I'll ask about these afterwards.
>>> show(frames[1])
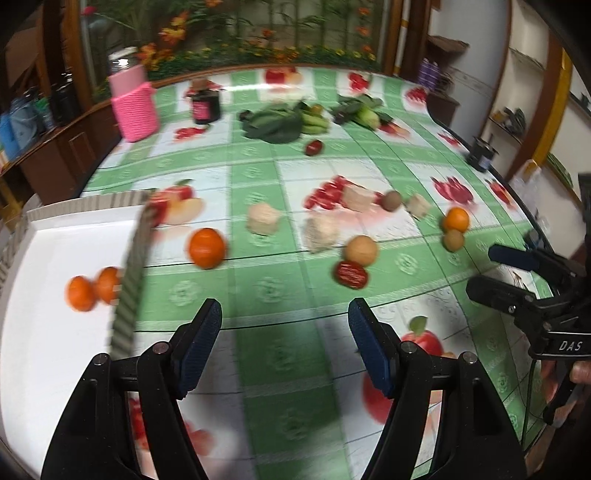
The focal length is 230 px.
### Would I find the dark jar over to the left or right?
Left

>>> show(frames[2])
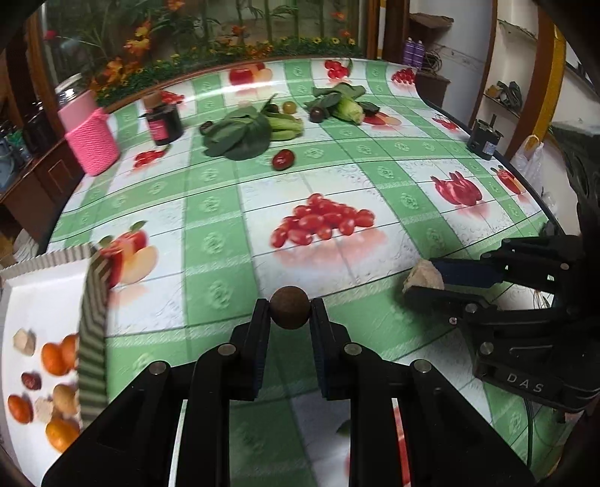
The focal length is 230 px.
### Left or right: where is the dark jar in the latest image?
Left

